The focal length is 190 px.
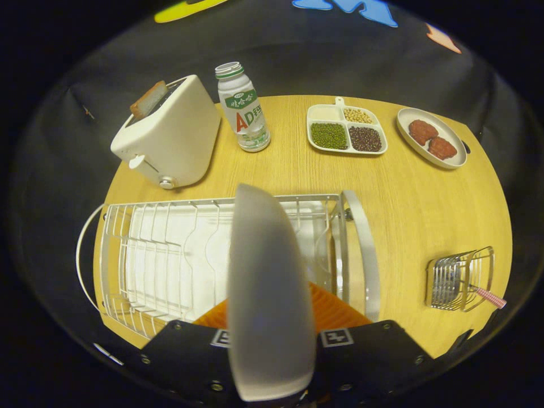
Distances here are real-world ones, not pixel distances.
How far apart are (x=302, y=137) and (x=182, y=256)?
32.0 cm

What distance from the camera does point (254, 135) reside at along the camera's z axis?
286mm

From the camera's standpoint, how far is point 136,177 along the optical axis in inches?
14.47

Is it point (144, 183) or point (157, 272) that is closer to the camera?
point (157, 272)

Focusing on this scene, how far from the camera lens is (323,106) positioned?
344mm

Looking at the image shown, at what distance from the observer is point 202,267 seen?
25.0 centimetres

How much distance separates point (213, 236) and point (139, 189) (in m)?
0.252

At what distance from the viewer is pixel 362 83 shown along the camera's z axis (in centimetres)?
41.4

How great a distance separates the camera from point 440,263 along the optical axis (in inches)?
6.82

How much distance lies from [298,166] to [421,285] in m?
0.311

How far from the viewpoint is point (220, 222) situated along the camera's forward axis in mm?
270

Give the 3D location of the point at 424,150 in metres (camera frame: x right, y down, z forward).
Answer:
(0.287, -0.123, 0.252)

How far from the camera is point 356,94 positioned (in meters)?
0.462

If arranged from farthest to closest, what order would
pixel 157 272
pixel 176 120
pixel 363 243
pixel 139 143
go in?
pixel 157 272 → pixel 176 120 → pixel 139 143 → pixel 363 243

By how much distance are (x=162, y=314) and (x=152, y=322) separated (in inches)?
1.68

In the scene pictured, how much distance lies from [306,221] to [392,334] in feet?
0.689

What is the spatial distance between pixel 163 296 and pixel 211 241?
0.152 m

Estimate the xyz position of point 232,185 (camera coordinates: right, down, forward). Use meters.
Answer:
(-0.067, -0.036, 0.310)

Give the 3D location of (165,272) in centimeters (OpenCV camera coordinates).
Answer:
(-18.3, 12.8, 25.6)

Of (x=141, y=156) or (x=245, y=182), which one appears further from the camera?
(x=245, y=182)

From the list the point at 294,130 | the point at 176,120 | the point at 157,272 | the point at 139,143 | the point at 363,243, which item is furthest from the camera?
the point at 294,130

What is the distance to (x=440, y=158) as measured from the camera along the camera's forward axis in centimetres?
25.1

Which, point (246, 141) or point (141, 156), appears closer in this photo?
point (141, 156)
